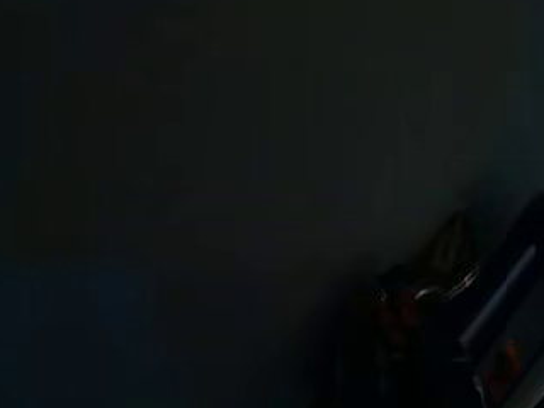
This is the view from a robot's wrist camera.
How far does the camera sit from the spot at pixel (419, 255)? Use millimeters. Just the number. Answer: 110
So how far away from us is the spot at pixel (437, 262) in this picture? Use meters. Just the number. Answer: 0.110
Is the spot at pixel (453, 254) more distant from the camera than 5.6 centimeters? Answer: Yes
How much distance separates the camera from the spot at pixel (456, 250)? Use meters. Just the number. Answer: 0.114
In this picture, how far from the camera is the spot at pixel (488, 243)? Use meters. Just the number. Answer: 0.121
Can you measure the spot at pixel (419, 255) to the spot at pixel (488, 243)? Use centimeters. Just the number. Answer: 1.9
